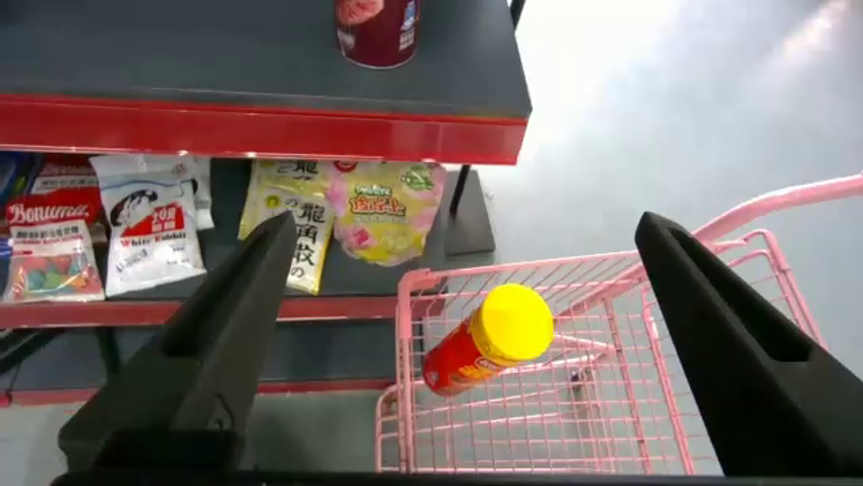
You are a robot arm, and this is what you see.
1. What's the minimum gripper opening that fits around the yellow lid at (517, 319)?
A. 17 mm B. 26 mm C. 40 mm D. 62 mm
D. 62 mm
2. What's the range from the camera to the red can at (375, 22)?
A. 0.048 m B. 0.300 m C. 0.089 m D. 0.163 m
B. 0.300 m
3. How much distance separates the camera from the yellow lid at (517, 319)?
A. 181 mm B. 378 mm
B. 378 mm
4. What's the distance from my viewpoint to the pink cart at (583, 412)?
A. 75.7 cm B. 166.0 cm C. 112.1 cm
C. 112.1 cm
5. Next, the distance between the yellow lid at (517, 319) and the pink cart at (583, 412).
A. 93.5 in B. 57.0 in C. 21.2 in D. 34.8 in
D. 34.8 in
